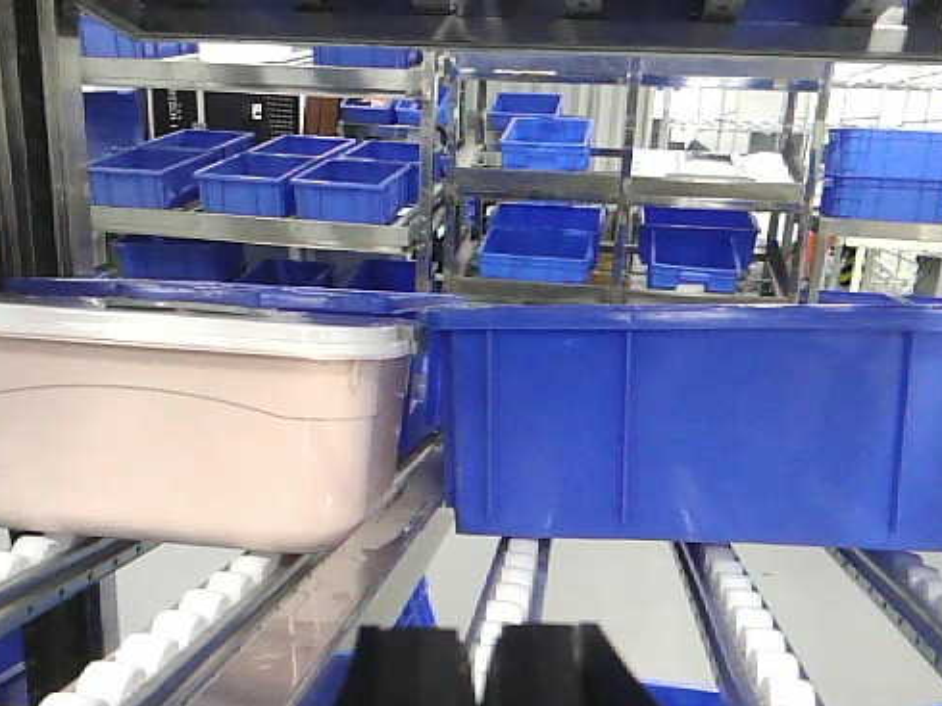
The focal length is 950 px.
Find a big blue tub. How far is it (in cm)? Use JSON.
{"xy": [750, 426], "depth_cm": 67.1}
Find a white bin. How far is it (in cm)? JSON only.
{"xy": [166, 426], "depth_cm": 59.8}
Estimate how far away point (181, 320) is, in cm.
56.4
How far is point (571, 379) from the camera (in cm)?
67.7
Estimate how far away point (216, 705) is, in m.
0.364
